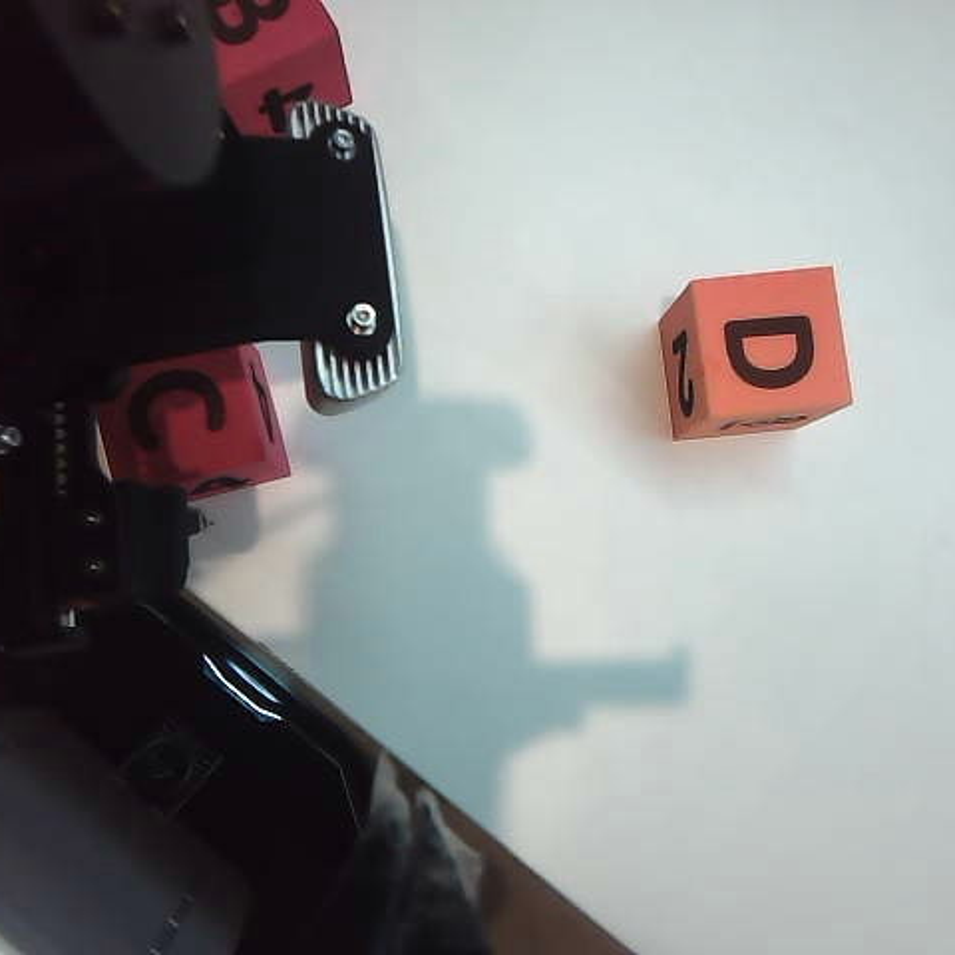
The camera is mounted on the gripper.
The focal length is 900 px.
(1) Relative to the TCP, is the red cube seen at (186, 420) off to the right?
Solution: nope
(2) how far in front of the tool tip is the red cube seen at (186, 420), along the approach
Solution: 205 millimetres ahead.
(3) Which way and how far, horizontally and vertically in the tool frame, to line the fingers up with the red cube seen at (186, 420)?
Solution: You'd move 99 millimetres to the left and 62 millimetres down.
